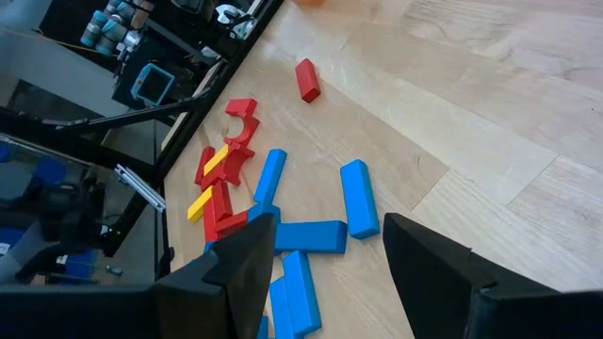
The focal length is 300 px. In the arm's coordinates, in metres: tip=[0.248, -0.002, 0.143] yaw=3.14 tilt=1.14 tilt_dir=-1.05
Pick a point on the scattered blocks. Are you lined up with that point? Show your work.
Scattered blocks: pixel (311, 234)
Going straight down, the gripper lands at: (490, 282)
Error right in the image ≈ -0.146 m
Error up in the image ≈ 0.066 m
Image right, in the arm's axes = (cos(yaw), sin(yaw)) = (cos(3.14), sin(3.14)) = (-1.000, 0.002)
Image up, in the arm's axes = (-sin(yaw), cos(yaw)) = (-0.002, -1.000)
Move = error right × image right + error up × image up = -0.146 × (-1.000, 0.002) + 0.066 × (-0.002, -1.000) = (0.146, -0.066) m
Target = tip + move = (0.248, -0.002) + (0.146, -0.066) = (0.394, -0.068) m
Distance to move = √(0.146² + (-0.066)²) = 0.160 m
Lined up (within 0.02 m)? 0.160 ≥ 0.02, so no
